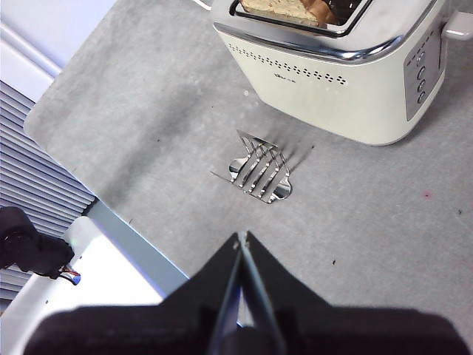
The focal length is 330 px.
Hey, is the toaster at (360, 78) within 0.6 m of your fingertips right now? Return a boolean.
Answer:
true
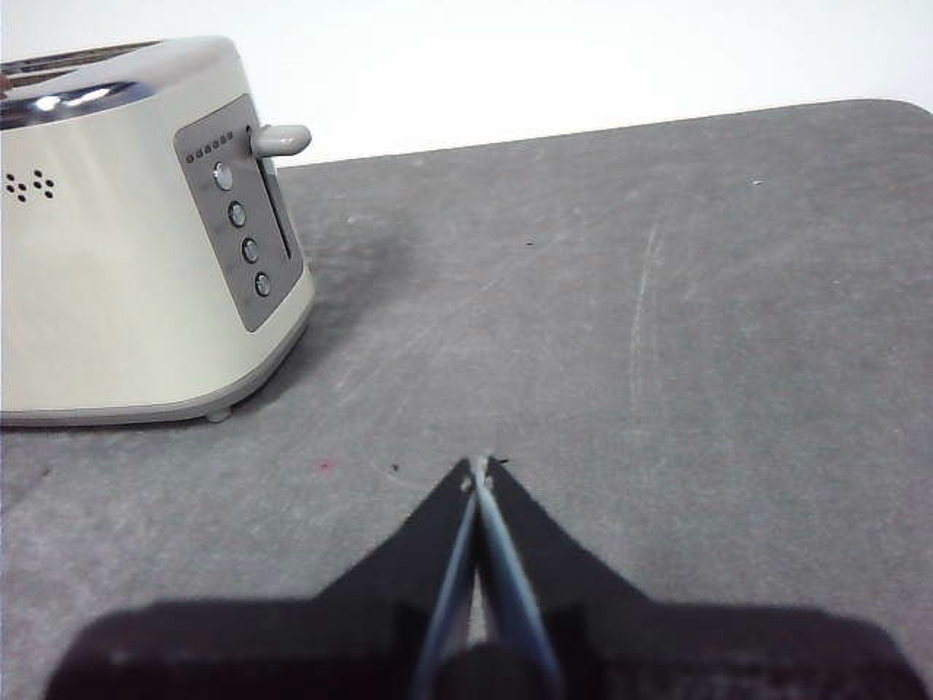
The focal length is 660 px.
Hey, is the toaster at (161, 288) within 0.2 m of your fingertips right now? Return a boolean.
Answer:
false
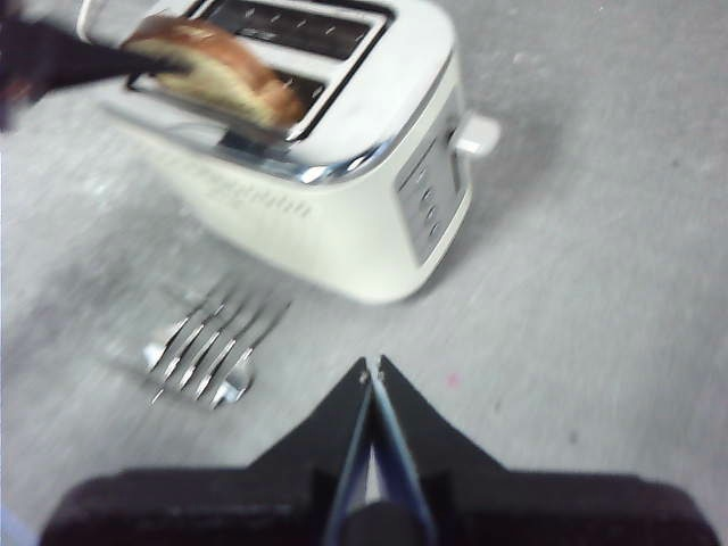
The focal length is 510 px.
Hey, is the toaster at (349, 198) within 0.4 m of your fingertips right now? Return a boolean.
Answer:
true
